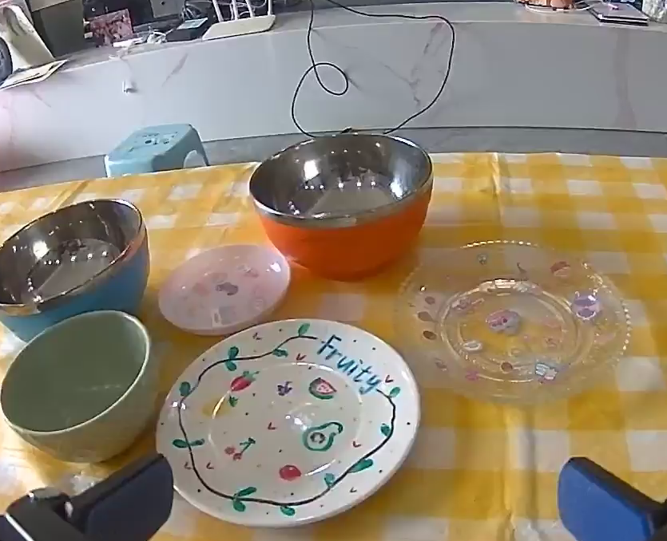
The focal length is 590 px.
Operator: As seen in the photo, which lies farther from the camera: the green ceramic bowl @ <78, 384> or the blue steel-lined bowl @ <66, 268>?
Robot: The blue steel-lined bowl.
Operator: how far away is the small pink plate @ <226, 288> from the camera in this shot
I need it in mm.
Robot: 424 millimeters.
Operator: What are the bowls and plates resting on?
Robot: They are on a table covered with a yellow and white checked cloth.
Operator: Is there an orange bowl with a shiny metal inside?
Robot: Yes, there is.
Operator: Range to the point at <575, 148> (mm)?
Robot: 1385 millimeters.
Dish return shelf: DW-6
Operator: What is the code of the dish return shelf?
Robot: The dish return shelf's code is DW-6.
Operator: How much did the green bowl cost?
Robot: I can't tell the price of the green bowl from the photo.
